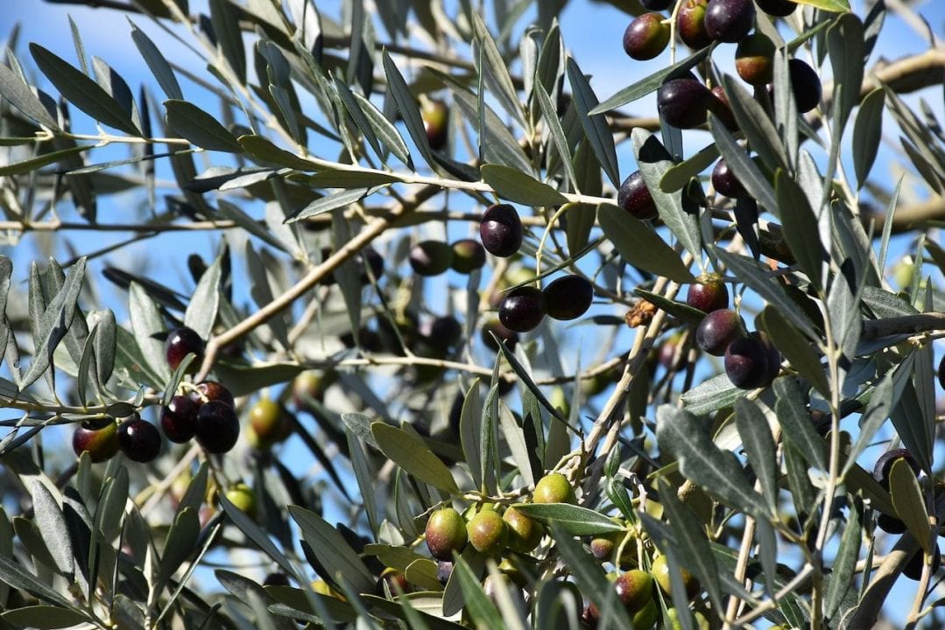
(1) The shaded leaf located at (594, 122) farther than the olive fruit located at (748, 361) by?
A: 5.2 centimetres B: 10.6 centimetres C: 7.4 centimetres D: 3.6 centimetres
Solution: C
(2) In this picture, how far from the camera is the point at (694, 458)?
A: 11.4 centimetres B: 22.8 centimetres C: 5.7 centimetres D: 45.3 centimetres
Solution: D
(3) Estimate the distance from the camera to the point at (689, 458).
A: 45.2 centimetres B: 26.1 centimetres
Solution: A
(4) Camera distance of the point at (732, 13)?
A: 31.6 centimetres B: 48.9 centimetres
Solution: B
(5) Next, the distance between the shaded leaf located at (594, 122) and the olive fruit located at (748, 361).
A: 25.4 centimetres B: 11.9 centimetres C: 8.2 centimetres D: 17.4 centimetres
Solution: B
